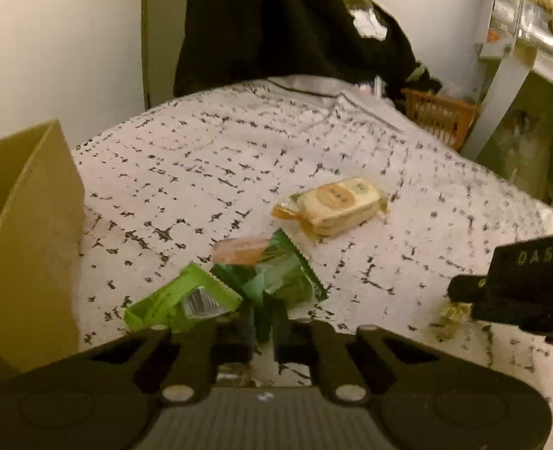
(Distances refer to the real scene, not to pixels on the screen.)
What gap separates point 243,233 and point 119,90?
4.390 ft

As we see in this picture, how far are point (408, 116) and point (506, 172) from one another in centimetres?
38.3

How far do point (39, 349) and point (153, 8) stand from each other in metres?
1.461

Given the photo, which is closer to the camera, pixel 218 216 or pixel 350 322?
pixel 350 322

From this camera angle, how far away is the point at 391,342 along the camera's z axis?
8.1 centimetres

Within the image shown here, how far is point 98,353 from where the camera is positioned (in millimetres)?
68

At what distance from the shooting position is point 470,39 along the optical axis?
0.557 metres

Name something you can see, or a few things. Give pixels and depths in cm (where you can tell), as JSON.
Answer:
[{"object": "cracker pack", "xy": [331, 205], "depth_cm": 21.7}, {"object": "dark green packet", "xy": [268, 317]}]

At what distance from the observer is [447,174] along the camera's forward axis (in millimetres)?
325

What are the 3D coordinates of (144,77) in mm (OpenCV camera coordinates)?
(-651, -743, 1238)

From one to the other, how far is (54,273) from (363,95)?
0.468 m

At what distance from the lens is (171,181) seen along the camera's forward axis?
265 mm

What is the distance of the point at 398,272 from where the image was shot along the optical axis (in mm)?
200

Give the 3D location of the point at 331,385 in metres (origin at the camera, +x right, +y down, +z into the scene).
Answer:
(0.013, 0.037, 0.060)

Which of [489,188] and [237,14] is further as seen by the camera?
[237,14]

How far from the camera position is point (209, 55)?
0.457 metres

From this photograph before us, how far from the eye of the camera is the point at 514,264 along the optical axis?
0.306 feet

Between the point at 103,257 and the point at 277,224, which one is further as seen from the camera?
the point at 277,224
